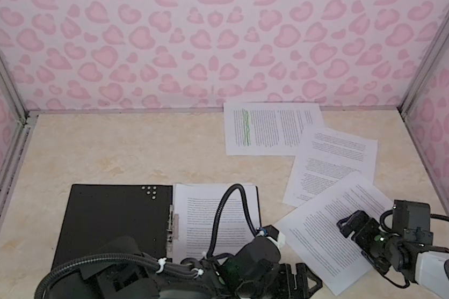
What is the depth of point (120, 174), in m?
1.094
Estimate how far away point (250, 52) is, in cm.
112.0
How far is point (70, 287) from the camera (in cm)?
50.0
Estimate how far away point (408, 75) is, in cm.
118.5
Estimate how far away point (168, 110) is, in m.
1.265
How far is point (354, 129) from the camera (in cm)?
120.1
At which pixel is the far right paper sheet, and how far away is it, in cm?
(328, 161), 111.0 cm
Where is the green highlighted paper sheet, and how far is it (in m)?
(251, 129), 1.190 m
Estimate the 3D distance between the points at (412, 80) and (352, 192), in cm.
42.3
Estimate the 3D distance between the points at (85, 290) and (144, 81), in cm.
78.1
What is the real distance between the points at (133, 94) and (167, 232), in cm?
46.3
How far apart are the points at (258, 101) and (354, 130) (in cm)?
29.6
